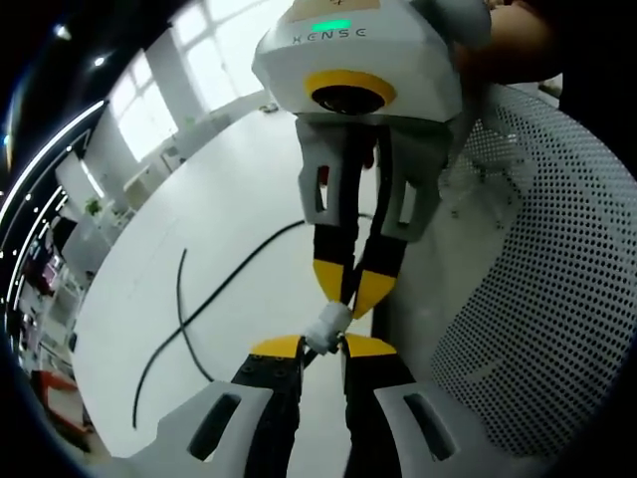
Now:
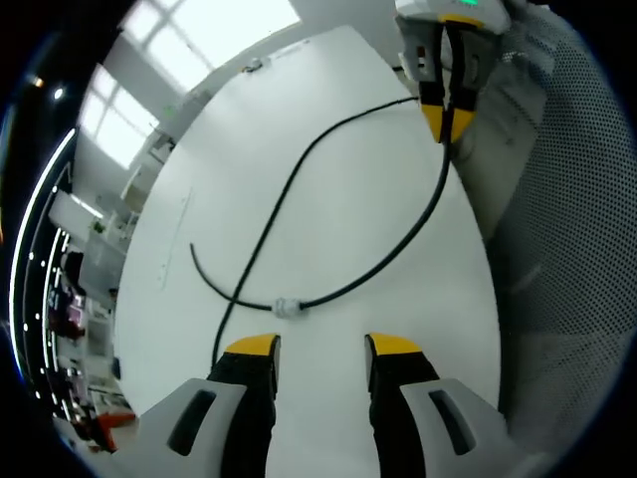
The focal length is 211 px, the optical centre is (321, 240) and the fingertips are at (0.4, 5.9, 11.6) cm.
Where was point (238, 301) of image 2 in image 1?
[183, 329]
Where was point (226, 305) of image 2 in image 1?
[176, 328]
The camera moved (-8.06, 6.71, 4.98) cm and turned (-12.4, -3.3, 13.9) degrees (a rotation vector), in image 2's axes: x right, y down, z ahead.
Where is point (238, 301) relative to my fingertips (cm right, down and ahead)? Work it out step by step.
Same point in image 1: (183, 329)
Lens distortion: too large to triangulate
Depth by eye ~ 25.6 cm
Right of the camera ~ -11.0 cm
Down from the camera ~ 8.0 cm
From the fingertips = (right, down, depth) - fingertips = (-11.0, 8.0, 25.6) - (0.4, 5.9, 11.6) = (-11.4, 2.1, 14.0) cm
Between the fingers? no
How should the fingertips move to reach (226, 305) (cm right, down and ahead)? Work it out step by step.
Same point in image 1: (176, 328)
Lens distortion: too large to triangulate
Depth by eye ~ 26.7 cm
Right of the camera ~ -13.5 cm
Down from the camera ~ 9.1 cm
From the fingertips = (right, down, depth) - fingertips = (-13.5, 9.1, 26.7) - (0.4, 5.9, 11.6) = (-13.9, 3.2, 15.1) cm
Between the fingers? no
